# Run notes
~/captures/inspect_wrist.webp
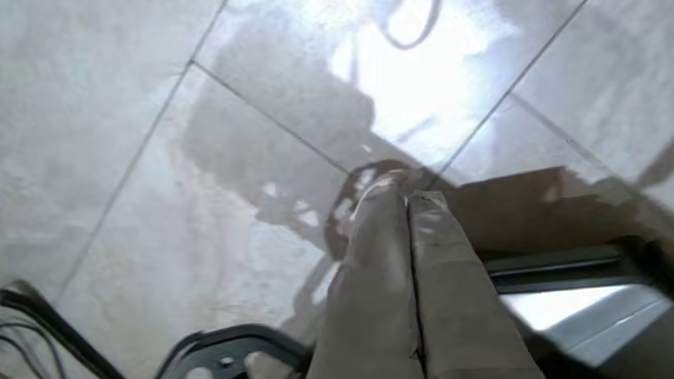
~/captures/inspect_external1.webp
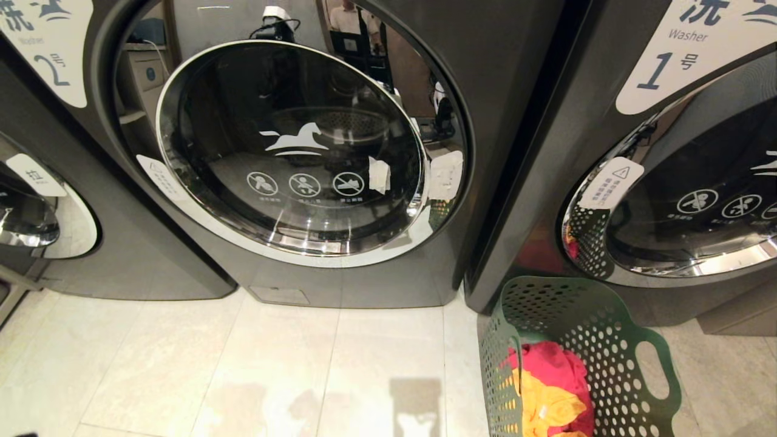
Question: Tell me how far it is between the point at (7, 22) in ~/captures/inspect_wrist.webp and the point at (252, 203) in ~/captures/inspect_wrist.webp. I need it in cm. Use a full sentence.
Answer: The distance separating the point at (7, 22) in ~/captures/inspect_wrist.webp and the point at (252, 203) in ~/captures/inspect_wrist.webp is roughly 38.1 cm.

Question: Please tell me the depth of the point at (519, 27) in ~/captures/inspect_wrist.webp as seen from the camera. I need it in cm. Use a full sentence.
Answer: In camera coordinates, the point at (519, 27) in ~/captures/inspect_wrist.webp has a depth of 63.1 cm.

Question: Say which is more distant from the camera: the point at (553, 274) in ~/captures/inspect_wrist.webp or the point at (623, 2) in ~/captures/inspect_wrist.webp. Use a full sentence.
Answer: Of the two, the point at (553, 274) in ~/captures/inspect_wrist.webp and the point at (623, 2) in ~/captures/inspect_wrist.webp, the farther is the point at (623, 2) in ~/captures/inspect_wrist.webp.

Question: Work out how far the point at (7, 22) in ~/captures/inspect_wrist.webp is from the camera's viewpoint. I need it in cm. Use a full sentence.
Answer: The point at (7, 22) in ~/captures/inspect_wrist.webp is at a depth of 71.2 cm.

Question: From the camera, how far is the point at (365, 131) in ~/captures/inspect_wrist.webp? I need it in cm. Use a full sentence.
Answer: In camera coordinates, the point at (365, 131) in ~/captures/inspect_wrist.webp has a depth of 69.8 cm.

